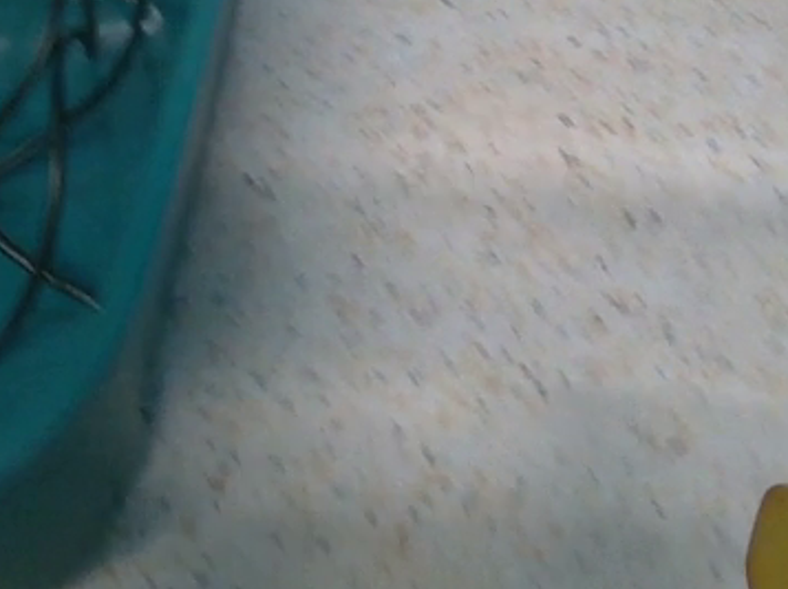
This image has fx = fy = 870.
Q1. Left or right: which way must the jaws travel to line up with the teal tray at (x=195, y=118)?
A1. left

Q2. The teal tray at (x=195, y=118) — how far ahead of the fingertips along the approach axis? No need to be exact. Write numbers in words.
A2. eighty-one millimetres

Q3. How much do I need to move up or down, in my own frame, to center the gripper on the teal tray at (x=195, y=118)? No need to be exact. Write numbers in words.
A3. up by eighteen millimetres

